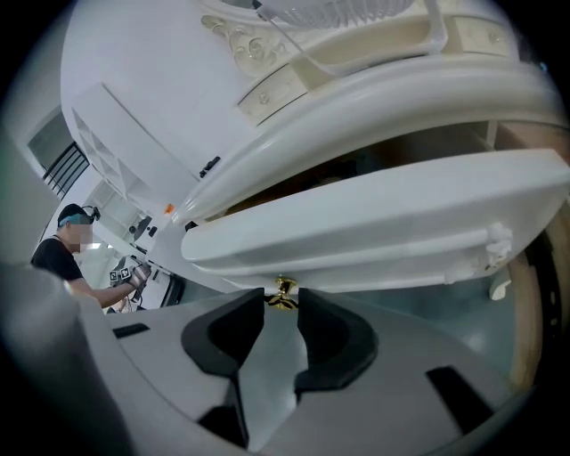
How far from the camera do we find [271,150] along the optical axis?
0.064m

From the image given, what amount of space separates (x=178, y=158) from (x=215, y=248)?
3.075 ft

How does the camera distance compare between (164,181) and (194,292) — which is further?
(194,292)

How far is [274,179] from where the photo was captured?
0.081m

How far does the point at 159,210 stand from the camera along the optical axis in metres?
1.075

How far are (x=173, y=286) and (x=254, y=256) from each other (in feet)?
8.178

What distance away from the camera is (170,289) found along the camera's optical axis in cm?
162.2

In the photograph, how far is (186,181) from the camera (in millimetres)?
748

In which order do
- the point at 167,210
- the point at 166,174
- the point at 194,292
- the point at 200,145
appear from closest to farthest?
1. the point at 200,145
2. the point at 166,174
3. the point at 167,210
4. the point at 194,292

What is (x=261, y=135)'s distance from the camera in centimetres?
6.5

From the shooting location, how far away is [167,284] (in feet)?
5.287

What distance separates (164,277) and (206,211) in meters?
2.405

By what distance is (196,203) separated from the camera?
121mm

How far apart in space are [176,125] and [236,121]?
371mm

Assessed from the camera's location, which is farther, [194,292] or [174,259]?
[194,292]

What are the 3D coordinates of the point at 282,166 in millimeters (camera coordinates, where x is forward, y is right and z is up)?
(71, 0, 32)

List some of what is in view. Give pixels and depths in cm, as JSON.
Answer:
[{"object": "gold knob", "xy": [284, 287], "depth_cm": 11.5}]

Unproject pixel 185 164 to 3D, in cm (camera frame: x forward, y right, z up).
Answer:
(70.2, -61.7, 38.8)
